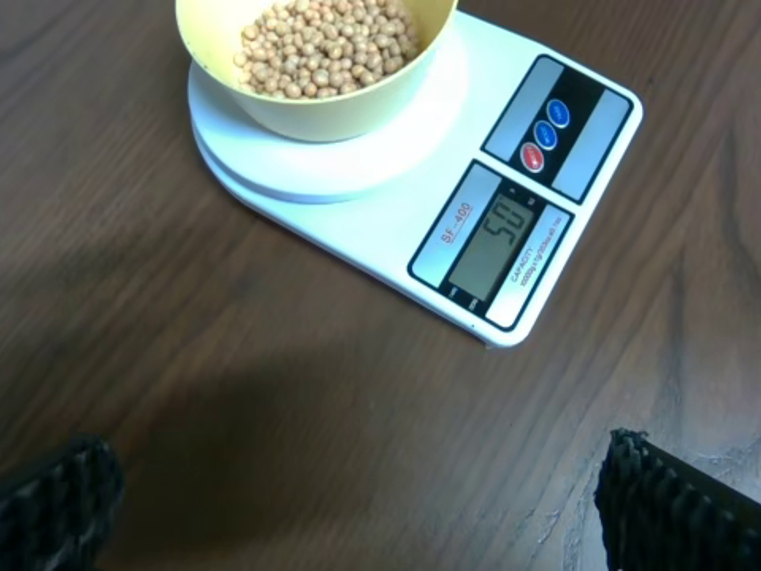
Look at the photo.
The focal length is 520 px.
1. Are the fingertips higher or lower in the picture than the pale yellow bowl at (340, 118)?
Lower.
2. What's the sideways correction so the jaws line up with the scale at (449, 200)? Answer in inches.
Right by 1.6 inches.
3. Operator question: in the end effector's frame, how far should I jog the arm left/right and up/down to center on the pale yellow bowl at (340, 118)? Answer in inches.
Left by 0.4 inches, then up by 1.6 inches.
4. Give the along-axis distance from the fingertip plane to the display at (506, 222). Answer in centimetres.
16.1 centimetres.
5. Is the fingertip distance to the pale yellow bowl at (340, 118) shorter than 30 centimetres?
Yes.
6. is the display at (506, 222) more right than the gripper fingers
Yes.
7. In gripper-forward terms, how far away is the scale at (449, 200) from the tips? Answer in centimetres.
16.9 centimetres.
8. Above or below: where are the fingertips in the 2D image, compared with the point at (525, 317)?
Below.
